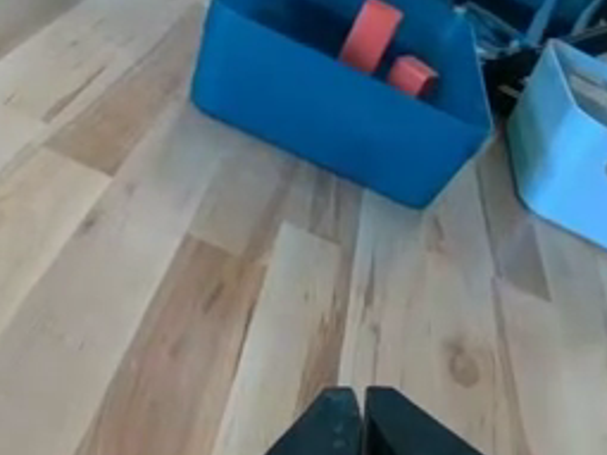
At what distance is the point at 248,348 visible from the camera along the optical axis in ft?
1.07

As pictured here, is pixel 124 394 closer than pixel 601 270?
Yes

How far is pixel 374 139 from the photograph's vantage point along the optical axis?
475 mm

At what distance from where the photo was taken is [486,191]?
574 millimetres

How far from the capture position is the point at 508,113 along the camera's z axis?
0.74 meters

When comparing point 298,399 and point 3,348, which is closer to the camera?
point 3,348

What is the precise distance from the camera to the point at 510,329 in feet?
1.41

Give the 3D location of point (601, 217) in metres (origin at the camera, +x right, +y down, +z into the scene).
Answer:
(0.217, -0.006, 0.566)

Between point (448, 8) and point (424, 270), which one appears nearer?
point (424, 270)

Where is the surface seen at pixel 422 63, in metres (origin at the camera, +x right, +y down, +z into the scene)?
(0.103, -0.141, 0.681)

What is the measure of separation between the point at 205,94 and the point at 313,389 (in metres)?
0.22

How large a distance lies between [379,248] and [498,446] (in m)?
0.14

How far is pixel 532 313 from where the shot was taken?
455mm

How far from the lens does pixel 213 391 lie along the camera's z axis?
29.8 cm

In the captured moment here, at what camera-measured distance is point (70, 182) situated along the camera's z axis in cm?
37.0

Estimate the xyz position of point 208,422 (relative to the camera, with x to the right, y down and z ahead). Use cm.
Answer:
(-3.6, 7.3, 28.4)

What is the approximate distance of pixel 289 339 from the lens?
1.128ft

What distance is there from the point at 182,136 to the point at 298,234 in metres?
0.09

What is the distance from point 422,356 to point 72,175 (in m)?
0.19

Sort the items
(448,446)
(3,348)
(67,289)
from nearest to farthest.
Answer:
1. (448,446)
2. (3,348)
3. (67,289)

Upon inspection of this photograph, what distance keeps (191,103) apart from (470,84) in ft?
0.68

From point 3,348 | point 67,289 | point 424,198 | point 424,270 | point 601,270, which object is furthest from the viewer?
point 601,270

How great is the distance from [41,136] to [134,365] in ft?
0.50
